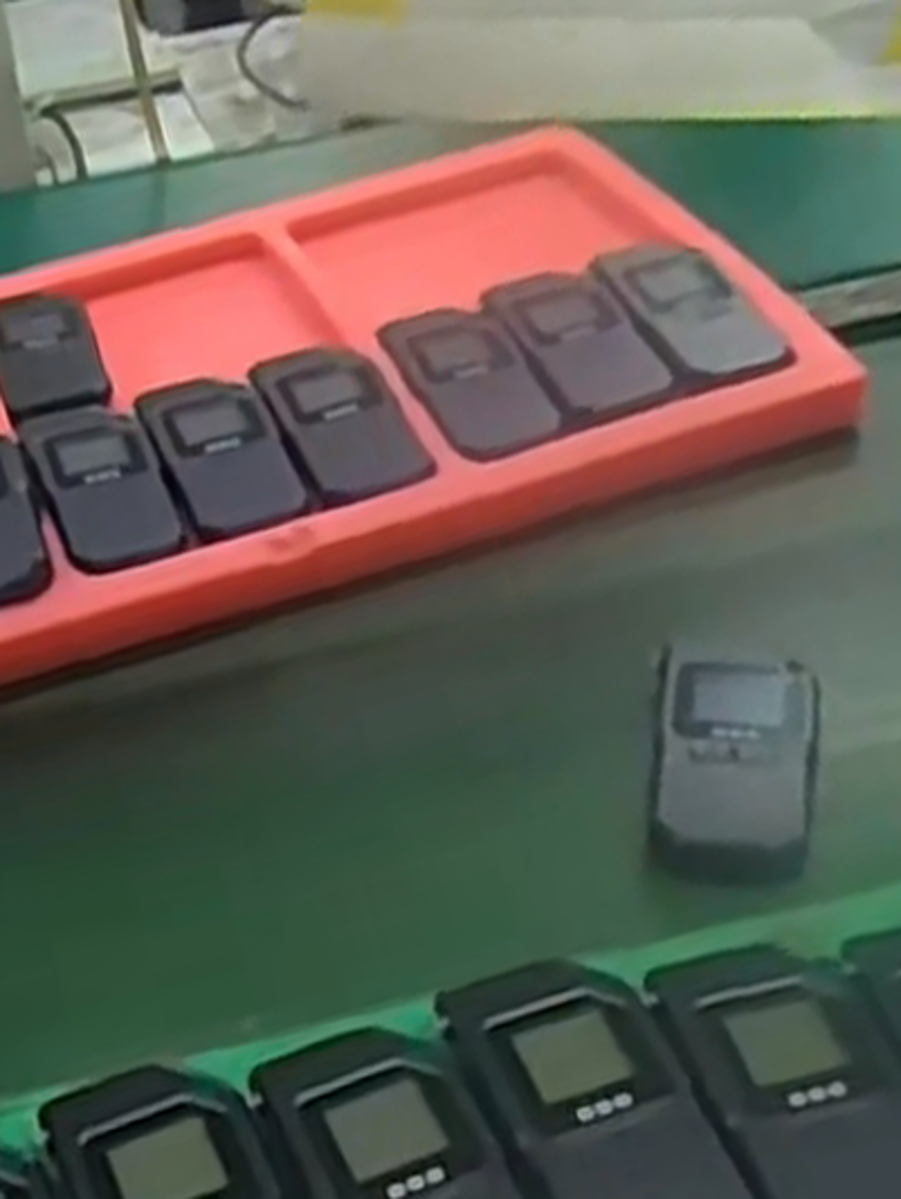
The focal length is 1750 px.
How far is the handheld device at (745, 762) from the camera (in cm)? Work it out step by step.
Edges: (734, 652), (734, 882)
Real size ≈ 8.5 cm
Apparent size = 882 − 652 = 230 px
Depth = focal length × real size ÷ apparent size = 1750 × 8.5 ÷ 230 = 64.7 cm
